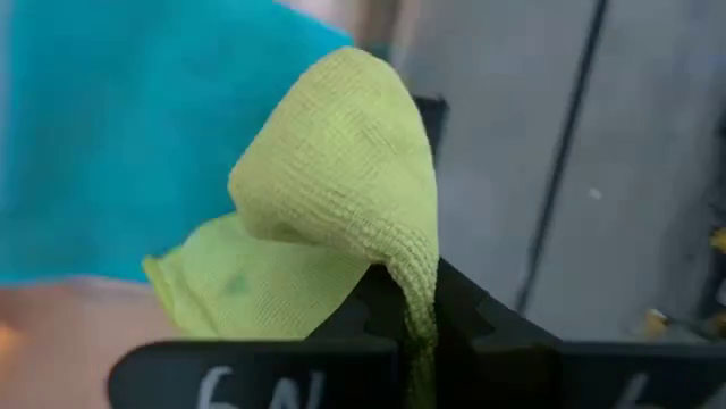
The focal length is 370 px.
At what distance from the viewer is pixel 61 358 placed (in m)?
0.230

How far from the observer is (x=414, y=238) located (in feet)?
0.286

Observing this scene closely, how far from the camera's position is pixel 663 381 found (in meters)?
0.034

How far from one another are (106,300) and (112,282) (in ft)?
0.042

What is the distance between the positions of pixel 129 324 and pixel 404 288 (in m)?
0.235

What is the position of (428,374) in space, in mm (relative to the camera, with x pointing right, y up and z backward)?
(12, -32, -69)

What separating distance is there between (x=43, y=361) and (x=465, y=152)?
336 mm

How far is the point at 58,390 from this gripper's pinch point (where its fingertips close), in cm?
26.2

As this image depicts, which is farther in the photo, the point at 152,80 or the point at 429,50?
the point at 429,50

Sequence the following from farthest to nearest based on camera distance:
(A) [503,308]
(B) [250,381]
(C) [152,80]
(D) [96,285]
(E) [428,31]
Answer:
1. (E) [428,31]
2. (D) [96,285]
3. (C) [152,80]
4. (A) [503,308]
5. (B) [250,381]

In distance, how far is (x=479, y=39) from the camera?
290mm

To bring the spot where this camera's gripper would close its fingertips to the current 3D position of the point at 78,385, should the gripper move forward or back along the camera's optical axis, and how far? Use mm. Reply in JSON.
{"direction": "forward", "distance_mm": 129}

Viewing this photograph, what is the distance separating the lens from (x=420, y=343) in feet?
0.232

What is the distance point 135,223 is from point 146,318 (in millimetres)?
82

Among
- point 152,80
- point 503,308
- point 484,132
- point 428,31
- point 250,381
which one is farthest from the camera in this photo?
point 484,132

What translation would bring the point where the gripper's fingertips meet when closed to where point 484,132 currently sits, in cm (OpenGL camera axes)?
(9.9, 8.4, -21.9)

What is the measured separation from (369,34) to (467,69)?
0.298 feet

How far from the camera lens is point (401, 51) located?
0.854ft

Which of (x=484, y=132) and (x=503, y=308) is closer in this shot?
(x=503, y=308)

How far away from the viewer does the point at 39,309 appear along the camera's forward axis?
218 millimetres

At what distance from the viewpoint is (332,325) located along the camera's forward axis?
6.1 cm

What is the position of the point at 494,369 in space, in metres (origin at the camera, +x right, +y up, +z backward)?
(0.016, -0.020, -0.044)

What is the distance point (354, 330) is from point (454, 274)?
33mm

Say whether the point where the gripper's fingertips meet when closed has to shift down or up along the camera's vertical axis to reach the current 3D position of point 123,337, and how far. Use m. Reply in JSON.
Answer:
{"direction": "down", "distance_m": 0.069}

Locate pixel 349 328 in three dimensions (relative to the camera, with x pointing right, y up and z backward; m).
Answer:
(-0.002, -0.020, -0.060)

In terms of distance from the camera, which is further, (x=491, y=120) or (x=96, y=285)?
(x=491, y=120)

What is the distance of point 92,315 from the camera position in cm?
23.0
